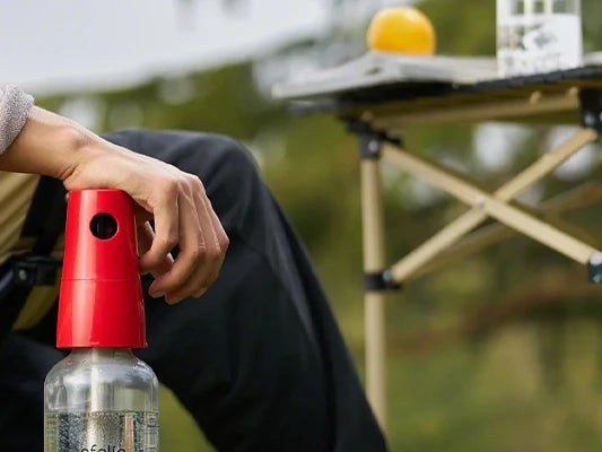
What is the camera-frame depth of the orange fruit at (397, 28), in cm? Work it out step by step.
Edges: (366, 32), (435, 32)
Actual size parallel to the image plane ≈ 11.4 cm
Size in the image = 435 - 366 = 69 px
Focal length ≈ 1530 px
Depth = focal length × actual size / size in the image = 1530 × 11.4 / 69 = 252.8 cm
